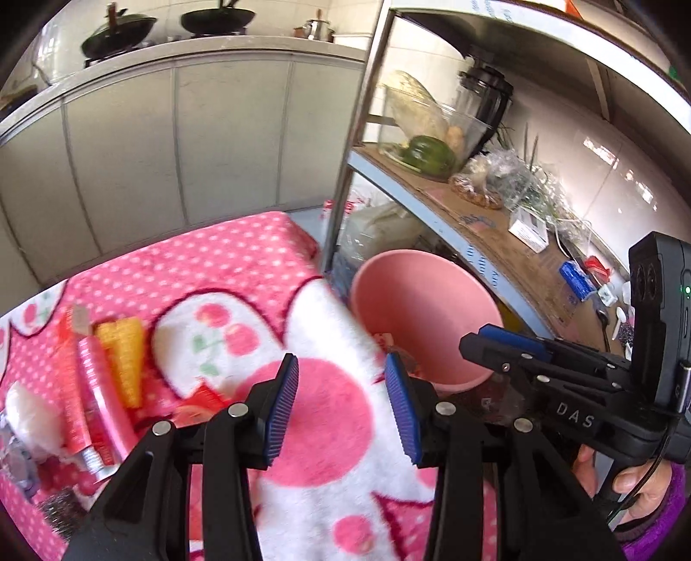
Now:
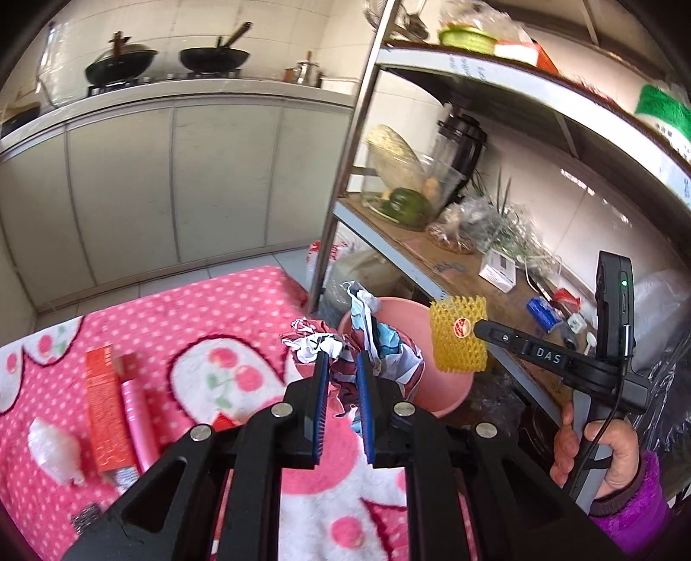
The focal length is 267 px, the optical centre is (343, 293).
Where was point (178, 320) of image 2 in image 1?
[165, 274]
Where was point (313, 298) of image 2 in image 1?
[327, 257]
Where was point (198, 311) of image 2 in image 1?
[188, 264]
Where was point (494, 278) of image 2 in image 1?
[526, 235]
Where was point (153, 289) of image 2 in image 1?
hidden
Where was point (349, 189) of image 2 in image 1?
[364, 138]
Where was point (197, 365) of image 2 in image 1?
[182, 325]
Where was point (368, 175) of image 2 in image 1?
[385, 124]
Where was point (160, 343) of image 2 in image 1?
[144, 302]
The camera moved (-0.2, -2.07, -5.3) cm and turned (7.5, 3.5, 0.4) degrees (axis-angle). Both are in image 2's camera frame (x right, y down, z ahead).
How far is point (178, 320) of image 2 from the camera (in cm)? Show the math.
Match in image 1: (165, 274)
Lens distortion: too large to triangulate
Depth ≈ 27.9 cm
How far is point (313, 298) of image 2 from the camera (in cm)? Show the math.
Match in image 1: (327, 257)
Lens distortion: small
Without the rotation = (327, 257) rotated by (-7.5, -3.5, -0.4) degrees = (311, 292)
Disparity in y = 292 − 298 = -6 px, too small to triangulate
Depth ≈ 81.7 cm
